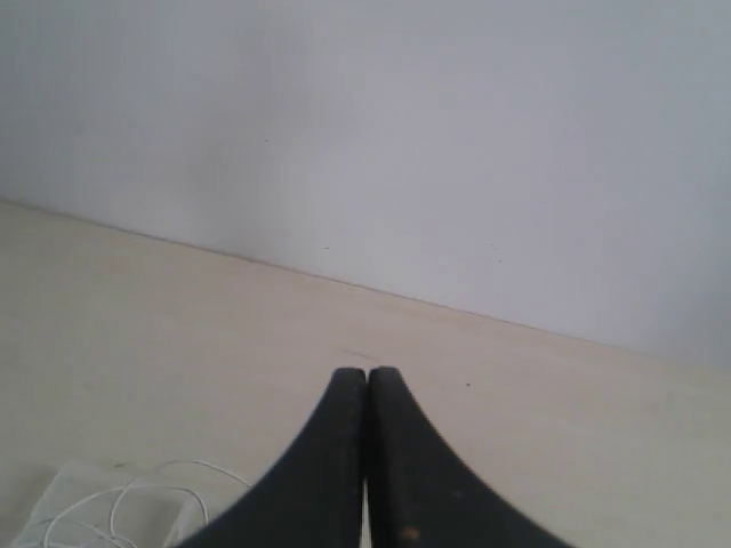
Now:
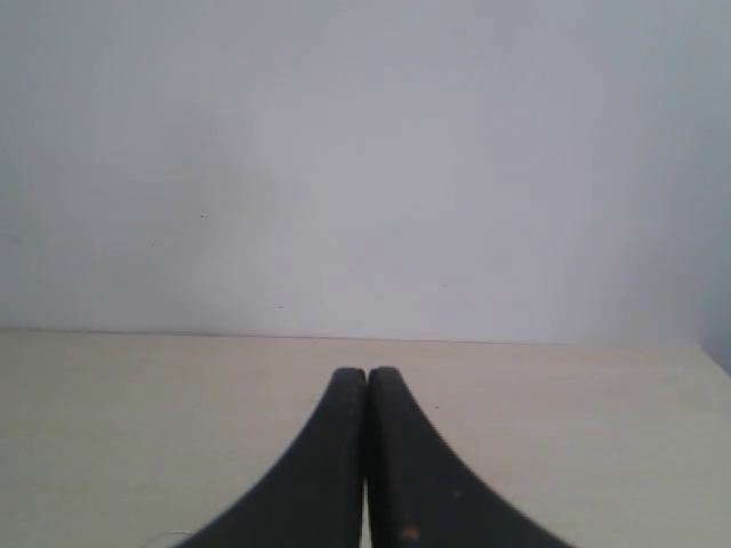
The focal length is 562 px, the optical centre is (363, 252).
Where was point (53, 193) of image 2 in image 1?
[122, 83]
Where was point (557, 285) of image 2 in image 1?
[620, 285]
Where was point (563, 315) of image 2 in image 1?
[617, 316]
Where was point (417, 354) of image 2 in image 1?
[456, 323]
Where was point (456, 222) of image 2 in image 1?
[530, 197]
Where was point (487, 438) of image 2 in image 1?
[514, 427]
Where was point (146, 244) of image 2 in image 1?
[206, 155]
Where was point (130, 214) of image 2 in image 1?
[196, 120]
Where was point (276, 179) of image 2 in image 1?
[351, 115]
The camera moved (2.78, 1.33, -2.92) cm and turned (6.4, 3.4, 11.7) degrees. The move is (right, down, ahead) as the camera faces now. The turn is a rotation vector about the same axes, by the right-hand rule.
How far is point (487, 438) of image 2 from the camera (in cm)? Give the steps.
Same point in image 1: (514, 427)
Lens distortion: small
With the camera's turn undone = (514, 427) rotated by (-6.4, -3.4, -11.7) degrees = (523, 462)
Shift in x = 523 − 487 = 36 px
Pixels from centre = 523 − 363 = 160 px
Depth = (focal length × move right − pixels from centre × move ahead) / shift = (562 × 2.78 − 160 × (-2.92)) / 36 = (1562.36 − (-467.2)) / 36 = 2029.56 / 36 = 56.4 cm
